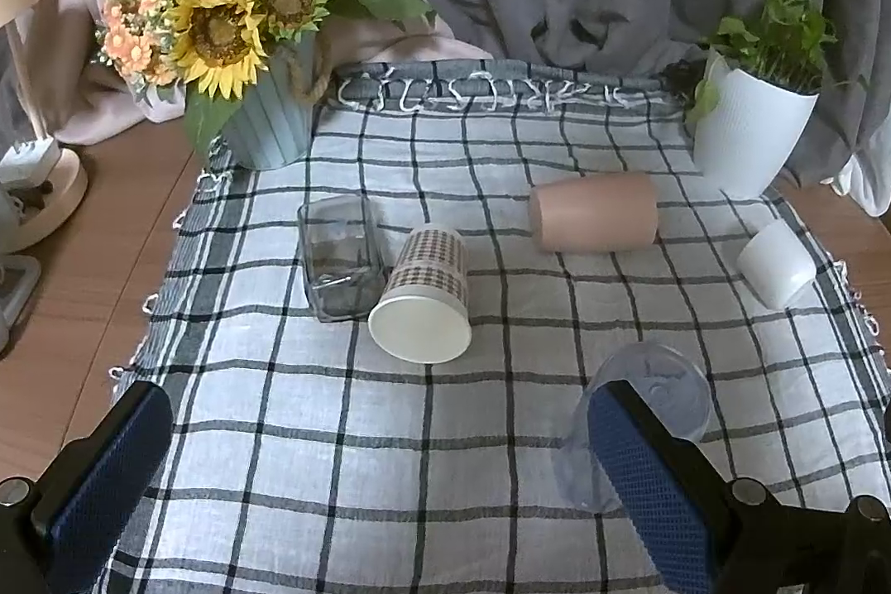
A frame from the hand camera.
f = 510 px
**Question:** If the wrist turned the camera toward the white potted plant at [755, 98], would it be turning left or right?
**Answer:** right

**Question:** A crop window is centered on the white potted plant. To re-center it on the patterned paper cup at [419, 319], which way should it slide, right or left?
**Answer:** left

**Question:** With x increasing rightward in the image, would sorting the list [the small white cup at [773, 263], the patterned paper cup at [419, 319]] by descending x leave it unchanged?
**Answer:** yes

